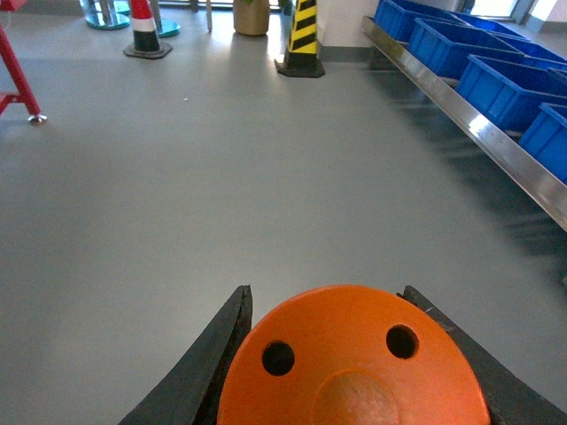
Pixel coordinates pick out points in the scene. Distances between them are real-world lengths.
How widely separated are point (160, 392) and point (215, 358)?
13mm

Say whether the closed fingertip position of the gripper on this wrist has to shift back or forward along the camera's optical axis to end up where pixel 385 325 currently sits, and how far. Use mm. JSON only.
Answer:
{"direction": "back", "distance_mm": 34}

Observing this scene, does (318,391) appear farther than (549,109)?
No

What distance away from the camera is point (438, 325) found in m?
0.067

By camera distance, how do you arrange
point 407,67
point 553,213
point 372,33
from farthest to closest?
point 372,33, point 407,67, point 553,213

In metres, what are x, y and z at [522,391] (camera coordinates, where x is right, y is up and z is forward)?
(0.044, -0.032, 0.067)

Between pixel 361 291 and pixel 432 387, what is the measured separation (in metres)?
0.020

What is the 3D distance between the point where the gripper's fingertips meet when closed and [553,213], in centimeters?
142.2

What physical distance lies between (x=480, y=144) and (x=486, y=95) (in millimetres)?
226

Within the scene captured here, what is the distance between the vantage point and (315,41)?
2412mm

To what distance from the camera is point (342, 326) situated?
0.066m

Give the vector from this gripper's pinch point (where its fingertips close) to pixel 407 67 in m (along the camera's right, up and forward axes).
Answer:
(0.651, 0.887, 1.872)

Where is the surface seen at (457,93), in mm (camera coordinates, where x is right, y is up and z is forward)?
(781, 596, 1632)

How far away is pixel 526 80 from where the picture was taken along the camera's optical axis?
1771 millimetres

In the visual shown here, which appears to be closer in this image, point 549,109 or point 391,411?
point 391,411

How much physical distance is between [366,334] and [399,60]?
2292mm

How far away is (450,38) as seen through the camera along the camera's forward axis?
2.065 meters

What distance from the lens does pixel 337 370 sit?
0.064m

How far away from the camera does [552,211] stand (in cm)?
120.9

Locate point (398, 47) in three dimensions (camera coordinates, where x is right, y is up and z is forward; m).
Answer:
(0.639, 1.024, 2.063)

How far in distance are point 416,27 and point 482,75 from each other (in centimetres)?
59.9

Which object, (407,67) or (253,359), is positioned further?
(407,67)

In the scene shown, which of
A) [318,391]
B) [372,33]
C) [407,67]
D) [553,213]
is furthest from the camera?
[372,33]

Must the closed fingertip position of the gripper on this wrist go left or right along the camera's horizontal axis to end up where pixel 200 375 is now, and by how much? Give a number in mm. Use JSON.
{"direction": "left", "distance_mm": 25}

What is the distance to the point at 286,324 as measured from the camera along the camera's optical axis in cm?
6.7

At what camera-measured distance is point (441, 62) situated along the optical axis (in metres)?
1.767

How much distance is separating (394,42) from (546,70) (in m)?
0.797
